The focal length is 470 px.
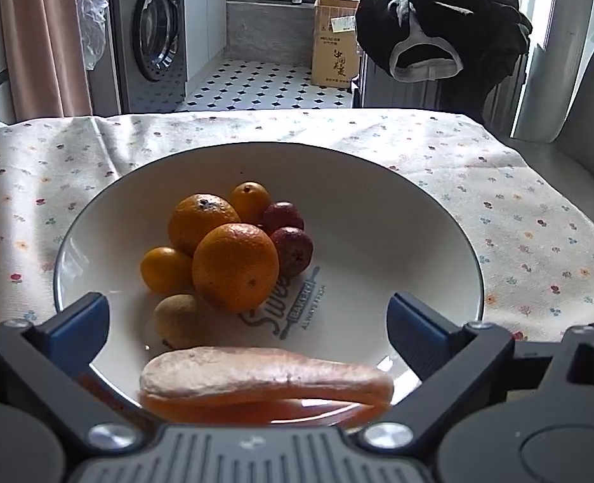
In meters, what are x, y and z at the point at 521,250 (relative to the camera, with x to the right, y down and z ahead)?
(0.152, 0.009, 0.293)

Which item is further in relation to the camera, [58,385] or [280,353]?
[280,353]

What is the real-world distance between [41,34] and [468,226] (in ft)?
3.54

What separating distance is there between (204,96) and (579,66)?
5.536 ft

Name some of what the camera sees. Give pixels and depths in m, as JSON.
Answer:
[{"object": "big white round bowl", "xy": [447, 245], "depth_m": 0.246}]

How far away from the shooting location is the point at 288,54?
8.453 feet

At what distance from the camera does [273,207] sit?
0.880 feet

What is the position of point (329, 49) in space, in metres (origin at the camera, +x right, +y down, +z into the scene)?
(0.176, -0.963, 2.253)

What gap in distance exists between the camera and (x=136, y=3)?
4.791 ft

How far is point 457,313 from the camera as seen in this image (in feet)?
0.69

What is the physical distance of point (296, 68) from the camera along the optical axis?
8.389 ft

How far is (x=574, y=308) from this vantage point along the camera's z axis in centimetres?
25.2

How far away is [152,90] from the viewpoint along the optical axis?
1740 mm

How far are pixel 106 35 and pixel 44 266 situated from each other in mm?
1389

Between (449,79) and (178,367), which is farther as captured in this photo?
(449,79)

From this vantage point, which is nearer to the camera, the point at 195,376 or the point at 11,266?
the point at 195,376

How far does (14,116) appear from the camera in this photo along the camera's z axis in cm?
99.9

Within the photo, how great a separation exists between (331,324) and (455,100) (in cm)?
101.4
